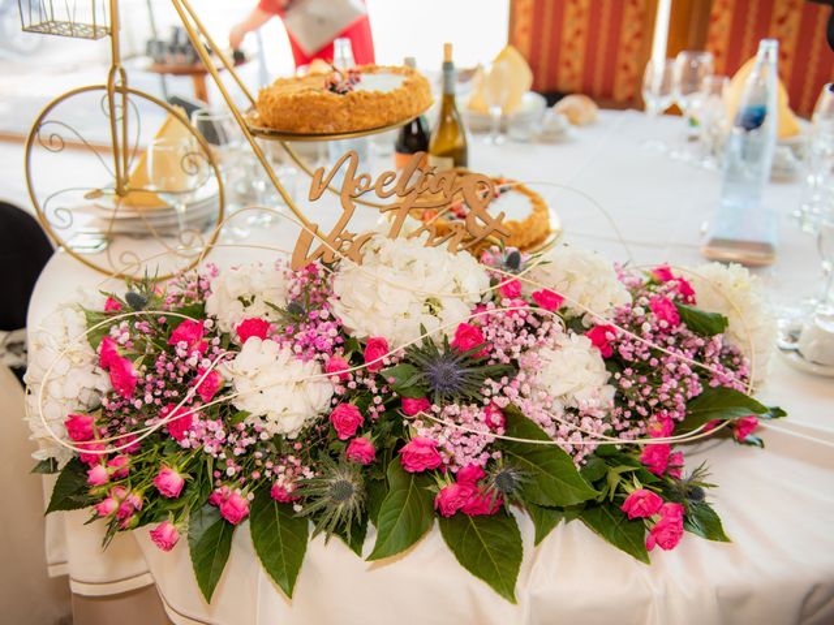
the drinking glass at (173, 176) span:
0.17 m
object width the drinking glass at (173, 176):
0.08 m
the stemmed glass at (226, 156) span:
0.21 m
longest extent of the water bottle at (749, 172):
0.33 m
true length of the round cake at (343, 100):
0.24 m
